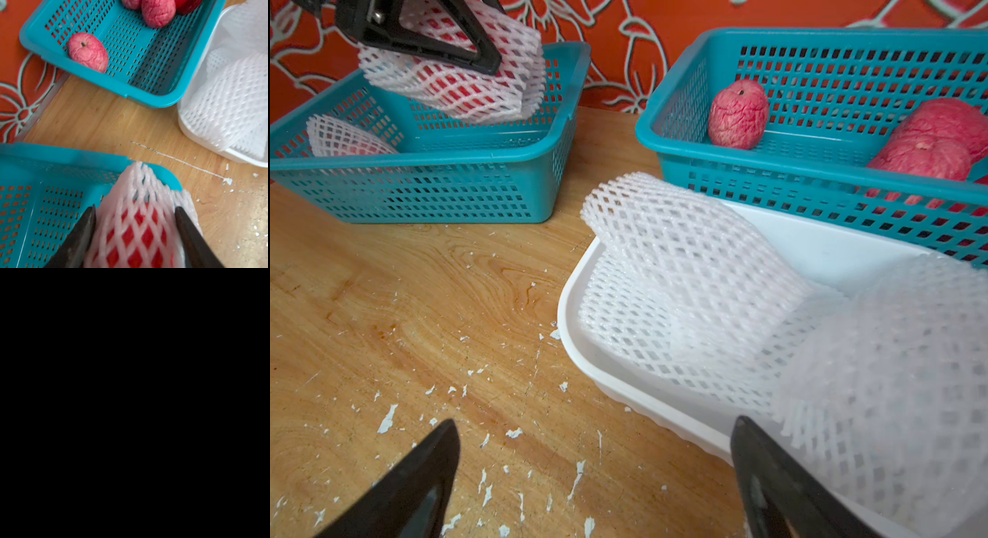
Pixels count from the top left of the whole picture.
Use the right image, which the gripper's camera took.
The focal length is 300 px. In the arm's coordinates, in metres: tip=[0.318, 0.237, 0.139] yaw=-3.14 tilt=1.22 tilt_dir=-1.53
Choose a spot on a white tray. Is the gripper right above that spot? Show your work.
White tray: at (827, 252)
Spot straight below the gripper: (619, 497)
Gap right in the image: about 0.158 m
Gap up in the image: about 0.128 m
Image right, in the arm's axes = (cos(yaw), sin(yaw)) = (cos(-3.14), sin(-3.14)) = (-1.000, -0.002)
Image up, in the arm's axes = (-sin(yaw), cos(yaw)) = (0.002, -1.000)
Move = gap right * image right + gap up * image up = 0.158 * (-1.000, -0.002) + 0.128 * (0.002, -1.000) = (-0.158, -0.128) m
New position = tip + move = (0.318, 0.237) + (-0.158, -0.128) = (0.160, 0.109) m
Distance to move = sqrt((-0.158)^2 + (-0.128)^2) = 0.203 m
Lined up (within 0.02 m)? 0.203 >= 0.02, so no
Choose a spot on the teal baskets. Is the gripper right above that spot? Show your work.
Teal baskets: at (454, 190)
Spot straight below the gripper: (619, 497)
Gap right in the image: about -0.156 m
Gap up in the image: about 0.229 m
Image right, in the arm's axes = (cos(yaw), sin(yaw)) = (cos(-3.14), sin(-3.14)) = (-1.000, -0.002)
Image up, in the arm's axes = (-sin(yaw), cos(yaw)) = (0.002, -1.000)
Move = gap right * image right + gap up * image up = -0.156 * (-1.000, -0.002) + 0.229 * (0.002, -1.000) = (0.156, -0.229) m
New position = tip + move = (0.318, 0.237) + (0.156, -0.229) = (0.474, 0.008) m
Distance to move = sqrt(0.156^2 + (-0.229)^2) = 0.277 m
Lined up (within 0.02 m)? 0.277 >= 0.02, so no
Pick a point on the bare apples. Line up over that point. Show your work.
Bare apples: at (737, 117)
Spot straight below the gripper: (619, 497)
Gap right in the image: about 0.152 m
Gap up in the image: about 0.324 m
Image right, in the arm's axes = (cos(yaw), sin(yaw)) = (cos(-3.14), sin(-3.14)) = (-1.000, -0.002)
Image up, in the arm's axes = (-sin(yaw), cos(yaw)) = (0.002, -1.000)
Move = gap right * image right + gap up * image up = 0.152 * (-1.000, -0.002) + 0.324 * (0.002, -1.000) = (-0.151, -0.324) m
New position = tip + move = (0.318, 0.237) + (-0.151, -0.324) = (0.167, -0.087) m
Distance to move = sqrt((-0.151)^2 + (-0.324)^2) = 0.357 m
Lined up to begin with (within 0.02 m)? 0.357 >= 0.02, so no
